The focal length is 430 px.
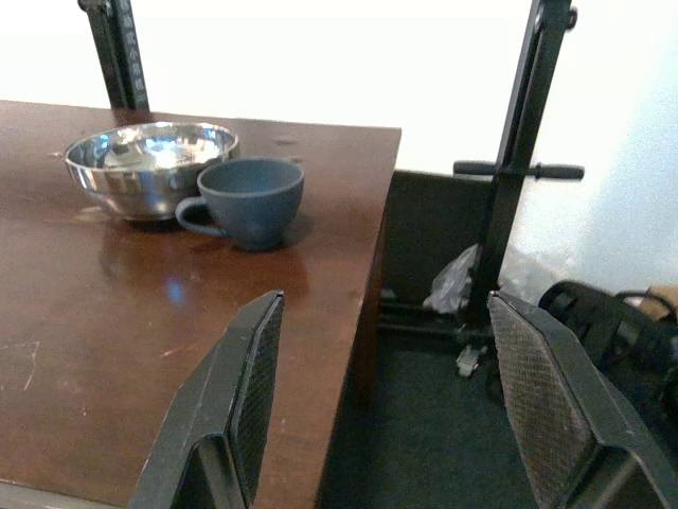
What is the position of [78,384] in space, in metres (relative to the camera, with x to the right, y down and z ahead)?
(-0.160, 0.083, 0.261)

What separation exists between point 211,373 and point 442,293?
1075 mm

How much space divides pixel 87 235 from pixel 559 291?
2.962 feet

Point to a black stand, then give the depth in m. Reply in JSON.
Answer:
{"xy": [519, 139], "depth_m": 0.845}

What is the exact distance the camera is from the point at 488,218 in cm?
96.4

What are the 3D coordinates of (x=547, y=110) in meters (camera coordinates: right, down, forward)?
(0.468, -0.313, 0.962)

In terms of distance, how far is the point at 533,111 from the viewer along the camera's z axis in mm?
818

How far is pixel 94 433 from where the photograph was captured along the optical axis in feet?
0.76

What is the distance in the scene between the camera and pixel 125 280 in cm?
35.6

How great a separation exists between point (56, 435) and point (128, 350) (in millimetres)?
64

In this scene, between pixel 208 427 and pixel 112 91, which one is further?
pixel 112 91

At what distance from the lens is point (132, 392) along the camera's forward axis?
0.838 ft

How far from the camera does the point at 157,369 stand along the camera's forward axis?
270 millimetres

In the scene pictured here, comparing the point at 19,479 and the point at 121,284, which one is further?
the point at 121,284

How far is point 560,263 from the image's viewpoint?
1141 millimetres

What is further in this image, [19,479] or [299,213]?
[299,213]

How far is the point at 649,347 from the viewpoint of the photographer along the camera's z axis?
2.718ft

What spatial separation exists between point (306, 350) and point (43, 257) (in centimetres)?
27.6
